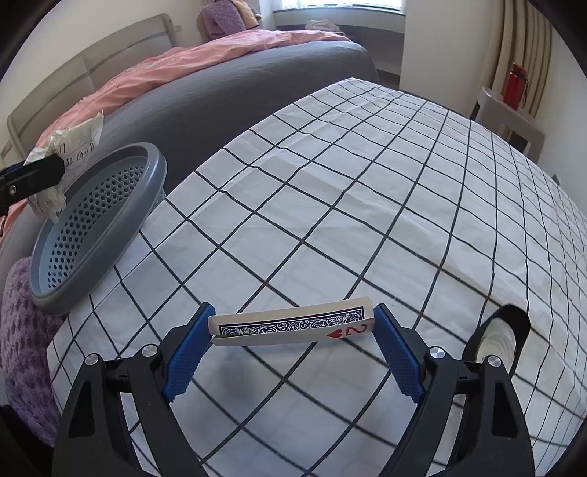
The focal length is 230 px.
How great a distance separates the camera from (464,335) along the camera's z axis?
10.8 cm

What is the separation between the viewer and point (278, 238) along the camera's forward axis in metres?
0.160

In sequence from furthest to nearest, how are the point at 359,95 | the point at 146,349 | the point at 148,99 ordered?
the point at 148,99
the point at 359,95
the point at 146,349

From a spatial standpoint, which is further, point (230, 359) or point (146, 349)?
point (230, 359)

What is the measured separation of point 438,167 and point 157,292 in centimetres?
28.7

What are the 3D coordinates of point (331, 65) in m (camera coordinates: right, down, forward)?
(0.129, -0.622, 0.586)

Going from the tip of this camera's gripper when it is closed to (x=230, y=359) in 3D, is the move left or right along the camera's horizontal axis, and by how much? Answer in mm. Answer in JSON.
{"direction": "left", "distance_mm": 38}

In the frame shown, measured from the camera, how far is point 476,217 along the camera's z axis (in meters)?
0.157

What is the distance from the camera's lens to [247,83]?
1.427 feet

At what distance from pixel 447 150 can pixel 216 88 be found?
1.536ft

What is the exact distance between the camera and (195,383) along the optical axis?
10.7cm

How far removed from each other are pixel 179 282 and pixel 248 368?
7.8 centimetres

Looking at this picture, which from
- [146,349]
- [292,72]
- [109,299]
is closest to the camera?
[146,349]

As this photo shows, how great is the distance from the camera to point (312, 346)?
0.391ft

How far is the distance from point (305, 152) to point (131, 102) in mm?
493

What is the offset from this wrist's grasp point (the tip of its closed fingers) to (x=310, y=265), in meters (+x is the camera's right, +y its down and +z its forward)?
(0.010, -0.024, 0.018)

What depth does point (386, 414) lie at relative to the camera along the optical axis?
91mm

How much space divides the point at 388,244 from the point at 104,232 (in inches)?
9.11

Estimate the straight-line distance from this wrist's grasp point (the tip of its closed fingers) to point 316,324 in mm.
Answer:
26

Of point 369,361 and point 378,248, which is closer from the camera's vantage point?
point 369,361

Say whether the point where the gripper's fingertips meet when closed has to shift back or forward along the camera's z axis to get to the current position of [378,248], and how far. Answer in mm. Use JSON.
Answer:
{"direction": "forward", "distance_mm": 21}

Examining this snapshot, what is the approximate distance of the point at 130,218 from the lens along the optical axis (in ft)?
0.523

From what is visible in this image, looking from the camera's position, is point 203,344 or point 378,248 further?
point 378,248

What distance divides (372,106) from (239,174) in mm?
235

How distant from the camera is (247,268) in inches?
5.86

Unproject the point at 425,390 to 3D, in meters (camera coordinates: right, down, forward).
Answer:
(0.043, 0.047, 0.053)

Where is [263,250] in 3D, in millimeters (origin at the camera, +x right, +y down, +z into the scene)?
(-21, 3, 156)
